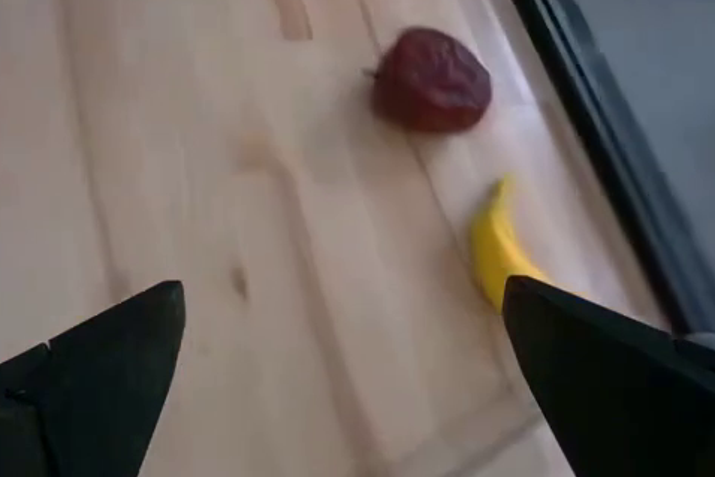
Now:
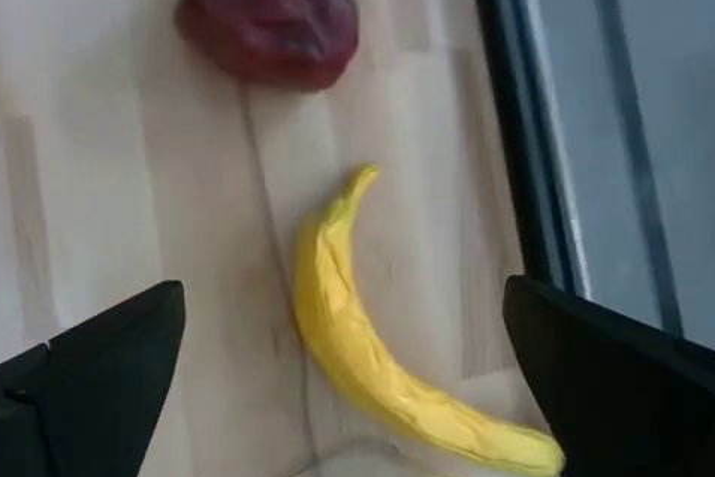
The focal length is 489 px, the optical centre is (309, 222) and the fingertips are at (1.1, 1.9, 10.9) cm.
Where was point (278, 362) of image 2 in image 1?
[471, 319]
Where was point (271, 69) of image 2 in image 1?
[445, 117]
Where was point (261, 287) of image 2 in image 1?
[449, 267]
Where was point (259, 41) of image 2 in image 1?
[441, 97]
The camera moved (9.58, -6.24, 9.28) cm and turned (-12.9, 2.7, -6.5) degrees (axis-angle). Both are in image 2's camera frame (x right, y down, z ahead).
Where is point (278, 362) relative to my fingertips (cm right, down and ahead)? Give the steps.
Match in image 1: (471, 319)
Lens distortion: small
With the camera's turn undone = (471, 319) rotated by (12.9, -2.7, 6.5) degrees = (437, 223)
Shift in x = 437 - 278 = 159 px
Pixels from centre = 437 - 309 = 128 px
Depth = (focal length · move right - pixels from centre · move ahead) / shift = (489 · 9.58 - 128 · 9.28) / 159 = (4684.62 - 1187.84) / 159 = 3496.78 / 159 = 22.0 cm
Right of the camera = (x - centre x) · depth / focal length = (278 - 309) · 22.0 / 489 = -1.4 cm
Down from the camera = (y - centre y) · depth / focal length = (362 - 222) · 22.0 / 489 = 6.3 cm
From the fingertips = (right, down, depth) - fingertips = (-1.4, 6.3, 22.0) - (1.1, 1.9, 10.9) = (-2.5, 4.4, 11.1) cm
Would closing now pinch that exact spot? no
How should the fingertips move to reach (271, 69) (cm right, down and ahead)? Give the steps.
Match in image 1: (445, 117)
Lens distortion: small
With the camera's turn undone = (445, 117) rotated by (12.9, -2.7, 6.5) degrees = (448, 13)
Shift in x = 448 - 271 = 177 px
Pixels from centre = 448 - 309 = 139 px
Depth = (focal length · move right - pixels from centre · move ahead) / shift = (489 · 9.58 - 139 · 9.28) / 177 = (4684.62 - 1289.92) / 177 = 3394.7 / 177 = 19.2 cm
Right of the camera = (x - centre x) · depth / focal length = (271 - 309) · 19.2 / 489 = -1.5 cm
Down from the camera = (y - centre y) · depth / focal length = (69 - 222) · 19.2 / 489 = -6.0 cm
From the fingertips = (right, down, depth) - fingertips = (-1.5, -6.0, 19.2) - (1.1, 1.9, 10.9) = (-2.6, -7.9, 8.3) cm
Would closing now pinch that exact spot? no
